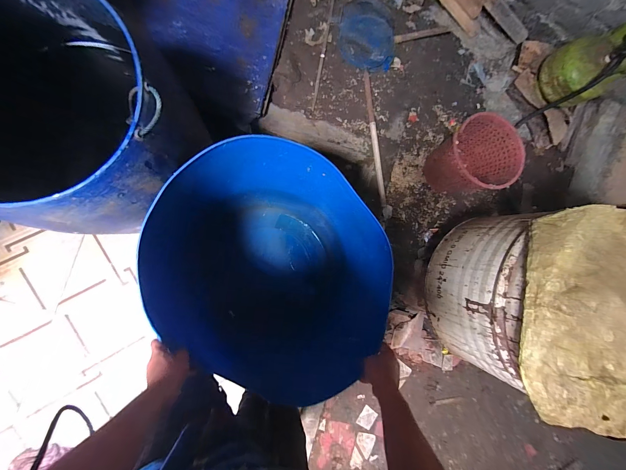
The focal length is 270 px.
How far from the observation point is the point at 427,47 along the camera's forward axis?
1213 millimetres

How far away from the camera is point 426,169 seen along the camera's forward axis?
1.232m

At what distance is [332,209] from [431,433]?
1.143 m

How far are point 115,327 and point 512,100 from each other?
2054 mm

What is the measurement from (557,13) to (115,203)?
1.767 meters

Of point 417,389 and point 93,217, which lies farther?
point 417,389

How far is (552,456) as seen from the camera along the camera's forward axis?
133.1cm

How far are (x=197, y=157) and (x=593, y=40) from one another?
63.64 inches

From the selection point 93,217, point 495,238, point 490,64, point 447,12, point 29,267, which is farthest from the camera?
point 490,64

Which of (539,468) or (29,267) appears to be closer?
(29,267)

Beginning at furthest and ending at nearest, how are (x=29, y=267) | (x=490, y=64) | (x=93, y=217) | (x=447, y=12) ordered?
(x=490, y=64)
(x=447, y=12)
(x=29, y=267)
(x=93, y=217)

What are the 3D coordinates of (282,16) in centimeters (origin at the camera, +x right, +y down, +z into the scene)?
(-11.9, -84.4, 103.9)

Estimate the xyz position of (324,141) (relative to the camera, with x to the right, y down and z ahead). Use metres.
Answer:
(0.048, -0.399, 1.150)

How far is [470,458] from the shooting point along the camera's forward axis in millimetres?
1290

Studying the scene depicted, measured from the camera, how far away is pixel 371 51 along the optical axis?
1.160 meters

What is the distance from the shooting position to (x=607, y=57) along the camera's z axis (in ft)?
3.437

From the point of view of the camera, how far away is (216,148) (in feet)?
2.134

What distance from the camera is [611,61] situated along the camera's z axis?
1.038m

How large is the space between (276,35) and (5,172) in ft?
3.114

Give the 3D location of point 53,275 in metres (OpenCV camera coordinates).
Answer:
(-1.051, 0.163, 1.088)

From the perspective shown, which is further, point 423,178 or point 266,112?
point 423,178

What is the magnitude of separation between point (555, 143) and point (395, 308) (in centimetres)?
113.5

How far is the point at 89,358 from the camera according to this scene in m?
1.115
